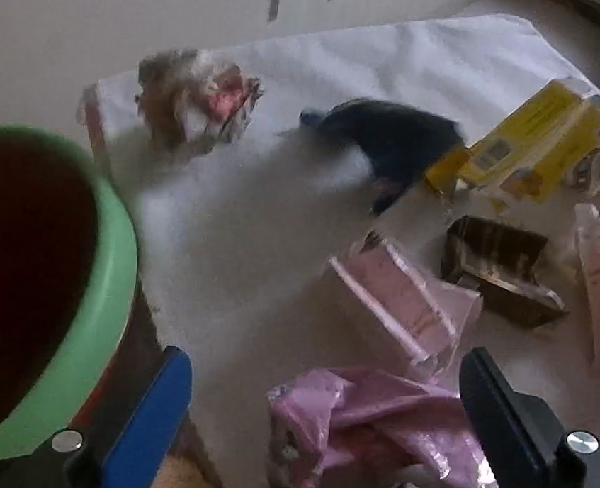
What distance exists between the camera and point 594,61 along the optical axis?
1.428 metres

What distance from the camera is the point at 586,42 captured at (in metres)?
1.529

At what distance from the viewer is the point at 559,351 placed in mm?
223

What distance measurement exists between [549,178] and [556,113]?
0.187 ft

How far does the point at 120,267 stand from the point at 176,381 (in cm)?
11.6

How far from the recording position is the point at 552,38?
4.810 ft

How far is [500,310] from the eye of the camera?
23.0cm

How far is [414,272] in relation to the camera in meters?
0.199

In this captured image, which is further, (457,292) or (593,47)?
(593,47)

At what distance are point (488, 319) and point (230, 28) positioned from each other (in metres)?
0.574

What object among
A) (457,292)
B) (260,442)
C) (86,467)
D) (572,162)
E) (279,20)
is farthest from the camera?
(279,20)

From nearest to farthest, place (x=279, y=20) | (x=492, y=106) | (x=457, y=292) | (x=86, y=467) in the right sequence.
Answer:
(x=86, y=467), (x=457, y=292), (x=492, y=106), (x=279, y=20)

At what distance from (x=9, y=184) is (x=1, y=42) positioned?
7.60 inches

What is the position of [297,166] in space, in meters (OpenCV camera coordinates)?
(-0.002, -0.051, 0.283)

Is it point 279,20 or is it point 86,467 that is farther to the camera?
point 279,20

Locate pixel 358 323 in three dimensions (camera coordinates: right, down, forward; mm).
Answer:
(26, 36, 196)

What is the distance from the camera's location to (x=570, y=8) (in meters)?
1.767

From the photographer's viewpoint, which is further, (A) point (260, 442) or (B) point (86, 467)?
(A) point (260, 442)

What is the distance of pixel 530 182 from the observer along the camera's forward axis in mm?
229

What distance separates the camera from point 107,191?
21.8 cm

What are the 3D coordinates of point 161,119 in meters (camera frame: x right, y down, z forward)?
(-0.079, -0.070, 0.231)

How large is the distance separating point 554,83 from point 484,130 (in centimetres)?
7.9

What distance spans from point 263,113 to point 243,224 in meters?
0.102
